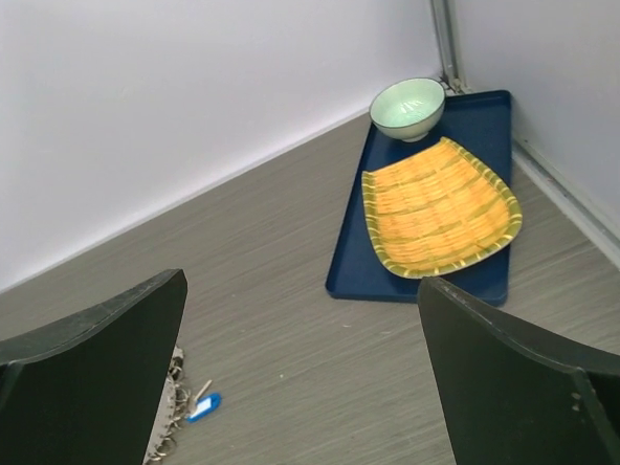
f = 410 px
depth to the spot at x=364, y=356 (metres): 0.449
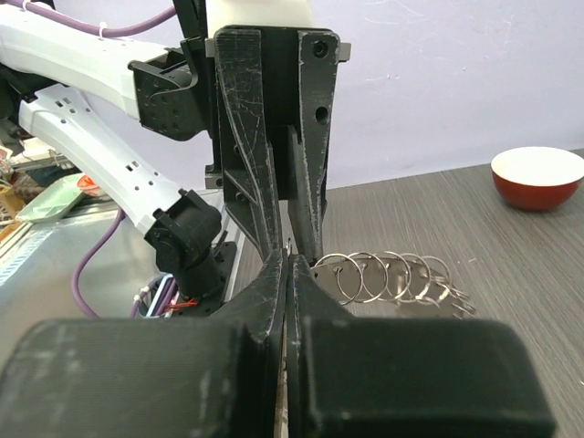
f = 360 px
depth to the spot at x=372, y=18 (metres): 0.580
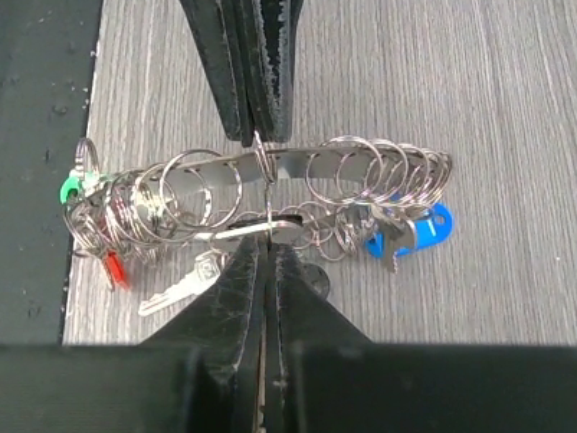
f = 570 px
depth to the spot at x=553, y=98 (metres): 0.324
